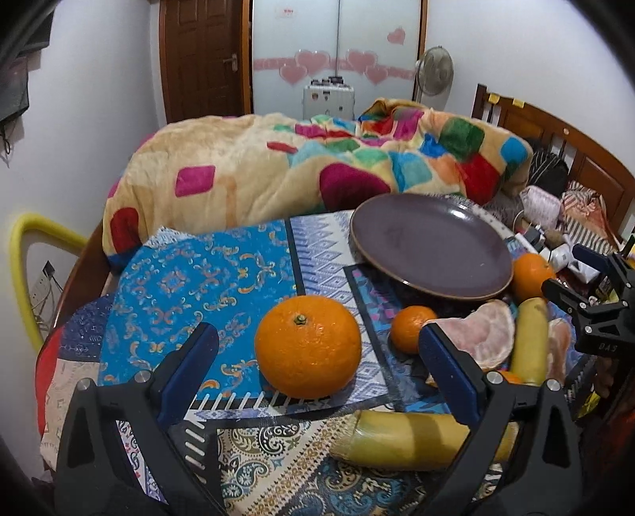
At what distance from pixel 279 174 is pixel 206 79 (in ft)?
7.478

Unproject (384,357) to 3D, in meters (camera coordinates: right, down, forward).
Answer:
(0.048, 0.075, 0.163)

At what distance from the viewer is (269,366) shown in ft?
0.402

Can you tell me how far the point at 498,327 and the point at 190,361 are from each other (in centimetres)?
20.4

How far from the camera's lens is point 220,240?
0.264 m

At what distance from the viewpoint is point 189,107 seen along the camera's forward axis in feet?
6.273

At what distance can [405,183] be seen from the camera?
0.542 m

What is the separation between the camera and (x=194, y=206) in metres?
0.435

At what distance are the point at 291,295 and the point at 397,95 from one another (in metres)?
2.259

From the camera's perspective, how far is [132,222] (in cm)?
44.3

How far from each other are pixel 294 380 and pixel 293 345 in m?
0.020

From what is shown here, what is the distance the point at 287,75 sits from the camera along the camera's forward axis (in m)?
1.535

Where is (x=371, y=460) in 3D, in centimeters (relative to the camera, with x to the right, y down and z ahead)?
(2.7, 10.5, 9.0)

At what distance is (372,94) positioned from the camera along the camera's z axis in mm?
1735

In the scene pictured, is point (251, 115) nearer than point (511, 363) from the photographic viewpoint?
No

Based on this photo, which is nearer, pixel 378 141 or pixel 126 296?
pixel 126 296

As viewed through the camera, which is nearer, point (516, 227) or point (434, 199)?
point (434, 199)

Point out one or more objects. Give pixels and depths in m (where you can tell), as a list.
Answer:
- dark purple plate (431, 242): 0.261 m
- colourful blanket (318, 159): 0.456 m
- yellow tube (16, 270)
